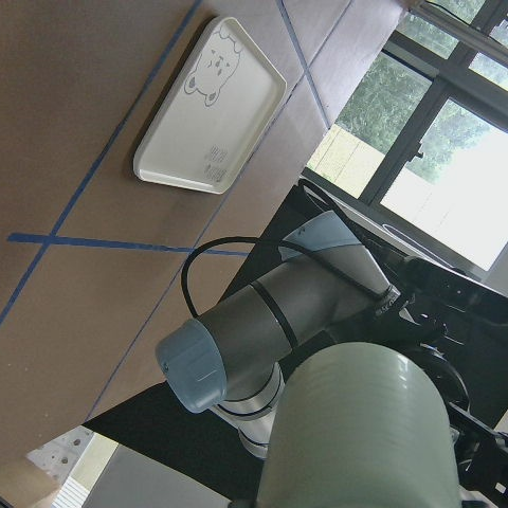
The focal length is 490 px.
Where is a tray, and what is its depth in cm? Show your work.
Position in the image: (223, 97)
Edges: (173, 185), (255, 43)
Apparent size = sqrt((255 - 173)^2 + (185 - 43)^2) = 164 px
Physical size: about 22.4 cm
Depth = focal length * physical size / apparent size = 490 * 22.4 / 164 = 66.9 cm
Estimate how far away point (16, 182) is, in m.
0.438
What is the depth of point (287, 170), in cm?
118.3
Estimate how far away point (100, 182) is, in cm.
54.6
